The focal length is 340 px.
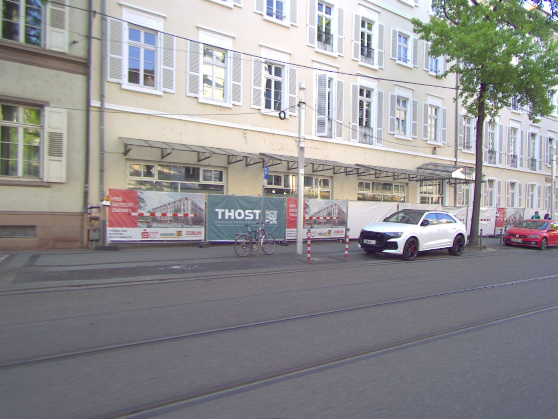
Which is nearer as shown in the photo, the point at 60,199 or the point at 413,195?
the point at 60,199

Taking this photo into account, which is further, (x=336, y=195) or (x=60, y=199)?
(x=336, y=195)

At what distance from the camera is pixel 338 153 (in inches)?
686

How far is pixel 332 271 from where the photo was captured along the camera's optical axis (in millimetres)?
8833

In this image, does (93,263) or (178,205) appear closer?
(93,263)

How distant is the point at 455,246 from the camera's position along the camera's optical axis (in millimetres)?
13758

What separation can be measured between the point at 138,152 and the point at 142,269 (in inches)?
228

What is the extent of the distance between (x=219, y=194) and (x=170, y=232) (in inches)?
93.3

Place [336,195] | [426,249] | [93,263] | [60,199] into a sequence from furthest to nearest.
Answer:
[336,195] → [426,249] → [60,199] → [93,263]

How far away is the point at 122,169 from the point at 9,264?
5084mm

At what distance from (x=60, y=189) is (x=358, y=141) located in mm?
13539

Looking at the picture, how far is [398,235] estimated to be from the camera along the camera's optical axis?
11.7 meters

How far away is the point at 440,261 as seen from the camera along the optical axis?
10763mm

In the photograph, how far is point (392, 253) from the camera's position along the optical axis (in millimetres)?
12717

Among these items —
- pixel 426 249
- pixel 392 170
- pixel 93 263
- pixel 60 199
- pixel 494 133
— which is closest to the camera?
pixel 93 263

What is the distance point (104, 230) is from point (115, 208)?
799 millimetres

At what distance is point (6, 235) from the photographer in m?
10.7

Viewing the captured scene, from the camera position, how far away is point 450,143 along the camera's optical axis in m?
22.2

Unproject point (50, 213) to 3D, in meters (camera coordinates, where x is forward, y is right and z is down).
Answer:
(11.24, -7.49, 0.13)

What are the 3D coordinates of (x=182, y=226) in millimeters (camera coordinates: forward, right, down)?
(12974, -3661, 605)

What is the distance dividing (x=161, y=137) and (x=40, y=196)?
4.36 m

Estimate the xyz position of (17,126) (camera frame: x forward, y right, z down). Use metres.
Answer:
(11.01, -8.37, -2.53)

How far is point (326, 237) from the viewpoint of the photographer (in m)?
17.0
